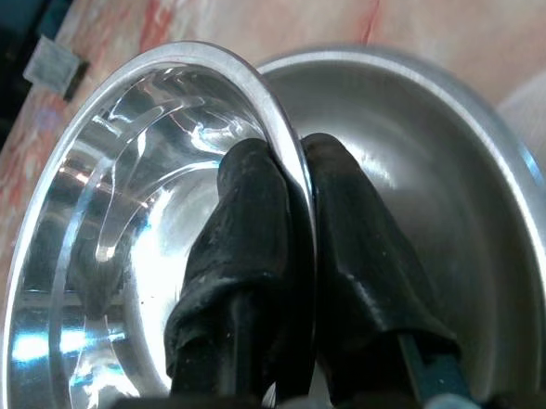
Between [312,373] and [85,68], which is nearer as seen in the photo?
[312,373]

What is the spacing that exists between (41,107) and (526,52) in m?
0.642

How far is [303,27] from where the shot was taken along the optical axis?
19.6 cm

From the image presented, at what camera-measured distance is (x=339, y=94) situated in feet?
0.471

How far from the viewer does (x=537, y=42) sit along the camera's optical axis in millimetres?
114

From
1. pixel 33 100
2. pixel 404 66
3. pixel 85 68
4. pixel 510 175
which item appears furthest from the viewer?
pixel 33 100

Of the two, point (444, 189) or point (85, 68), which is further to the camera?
point (85, 68)

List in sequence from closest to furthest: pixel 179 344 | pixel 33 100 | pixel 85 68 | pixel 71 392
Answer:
pixel 179 344
pixel 71 392
pixel 85 68
pixel 33 100

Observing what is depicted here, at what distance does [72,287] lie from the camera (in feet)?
0.557

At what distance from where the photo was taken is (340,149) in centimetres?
8.0

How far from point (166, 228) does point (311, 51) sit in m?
0.100

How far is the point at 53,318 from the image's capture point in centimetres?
16.4

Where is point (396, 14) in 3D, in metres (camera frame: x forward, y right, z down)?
(0.155, 0.052, -0.081)

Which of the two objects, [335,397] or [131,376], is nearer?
[335,397]

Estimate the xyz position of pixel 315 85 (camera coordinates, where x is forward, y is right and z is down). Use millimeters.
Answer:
(151, 17, -49)

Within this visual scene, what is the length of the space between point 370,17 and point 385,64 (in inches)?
2.00

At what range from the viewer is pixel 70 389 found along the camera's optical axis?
0.152 meters

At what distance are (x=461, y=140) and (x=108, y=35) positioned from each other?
0.479 m

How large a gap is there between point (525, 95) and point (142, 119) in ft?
0.446

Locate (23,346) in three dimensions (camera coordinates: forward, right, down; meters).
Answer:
(0.155, -0.103, 0.059)

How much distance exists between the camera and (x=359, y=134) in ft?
0.448

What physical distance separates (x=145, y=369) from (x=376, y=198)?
137 mm

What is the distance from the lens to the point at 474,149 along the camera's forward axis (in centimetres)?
10.4
